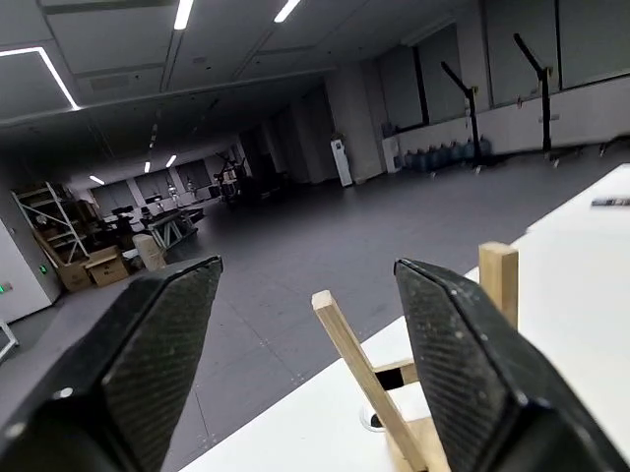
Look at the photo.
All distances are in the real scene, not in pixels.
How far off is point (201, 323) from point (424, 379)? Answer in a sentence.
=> I'd say 6.4 cm.
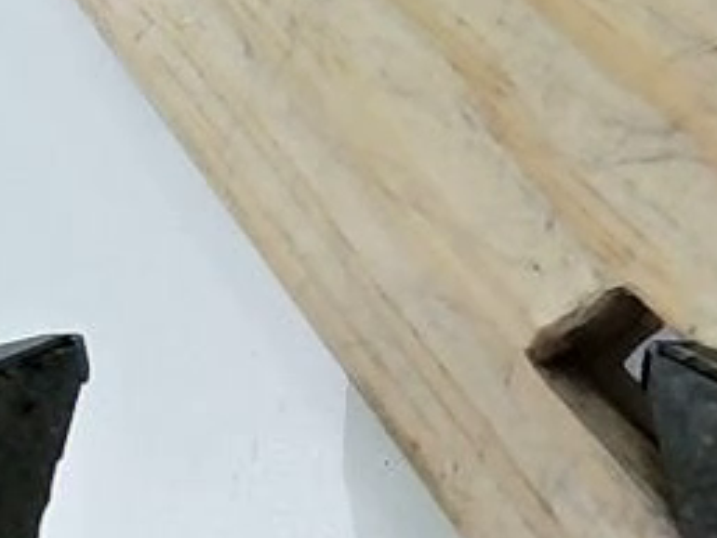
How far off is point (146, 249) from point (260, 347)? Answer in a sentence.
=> I'd say 3.2 cm.
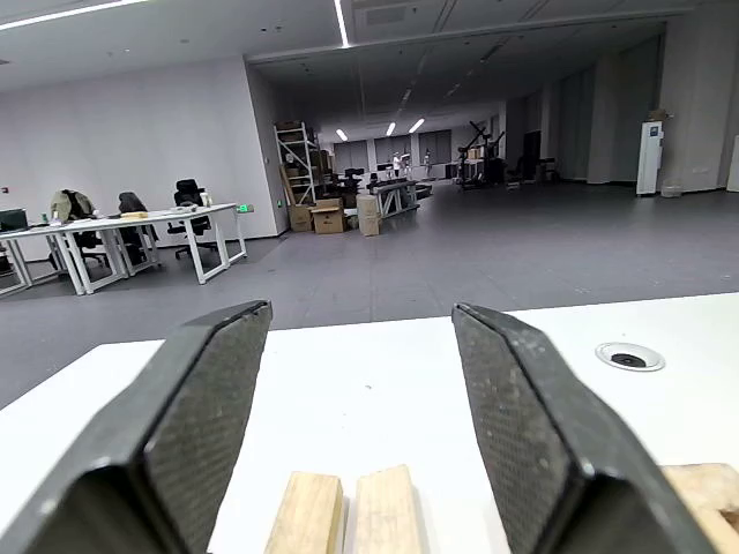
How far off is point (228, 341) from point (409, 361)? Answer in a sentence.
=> I'd say 33.9 cm.
